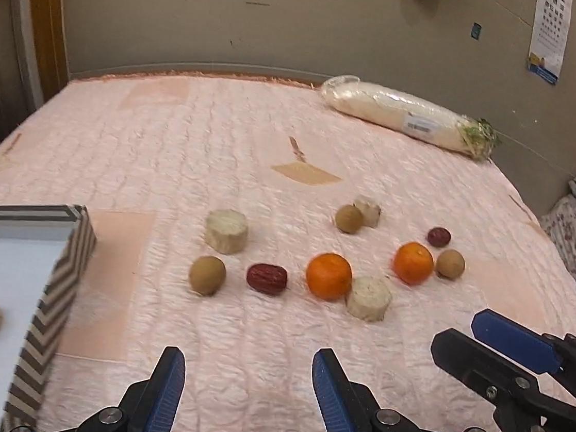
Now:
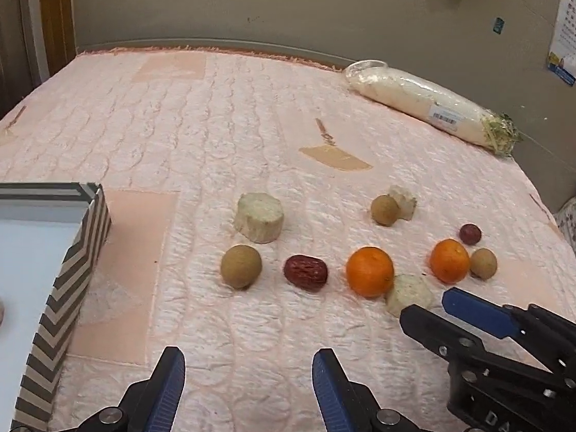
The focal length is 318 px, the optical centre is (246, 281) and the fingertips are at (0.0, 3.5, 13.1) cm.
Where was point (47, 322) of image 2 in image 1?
[38, 322]
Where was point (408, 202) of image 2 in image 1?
[372, 210]
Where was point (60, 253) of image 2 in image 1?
[49, 266]
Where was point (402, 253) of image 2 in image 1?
[366, 258]
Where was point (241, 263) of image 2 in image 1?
[207, 271]
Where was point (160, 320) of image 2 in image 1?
[136, 323]
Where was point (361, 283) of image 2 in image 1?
[318, 286]
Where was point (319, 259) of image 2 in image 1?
[280, 266]
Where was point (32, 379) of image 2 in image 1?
[24, 369]
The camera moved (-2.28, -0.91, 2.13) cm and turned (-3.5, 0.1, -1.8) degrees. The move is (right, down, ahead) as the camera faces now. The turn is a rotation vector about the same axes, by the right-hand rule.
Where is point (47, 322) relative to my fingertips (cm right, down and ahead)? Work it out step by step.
Match in image 1: (38, 322)
Lens distortion: noticeable, but triangulation still works here
With the camera's turn undone = (38, 322) rotated by (3.5, -0.1, 1.8) degrees = (37, 296)
Parallax in y = 296 - 322 = -26 px
Pixels from centre = 296 - 281 = 15 px
Depth = (focal length * move down - pixels from centre * move ahead) / parallax = (318 * (-0.91) - 15 * 2.13) / (-26) = (-289.38 - 31.95) / (-26) = -321.33 / (-26) = 12.4 cm
Right of the camera ≈ -9.2 cm
Down from the camera ≈ 1.9 cm
Offset = (right, down, depth) - fingertips = (-9.2, 1.9, 12.4) - (0.0, 3.5, 13.1) = (-9.2, -1.6, -0.7) cm
Between the fingers? no
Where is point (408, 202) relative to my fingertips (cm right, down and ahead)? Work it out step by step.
Match in image 1: (372, 210)
Lens distortion: too large to triangulate
Estimated depth ≈ 23.9 cm
Right of the camera ≈ 13.7 cm
Down from the camera ≈ -6.7 cm
Offset = (right, down, depth) - fingertips = (13.7, -6.7, 23.9) - (0.0, 3.5, 13.1) = (13.7, -10.2, 10.8) cm
Between the fingers? no
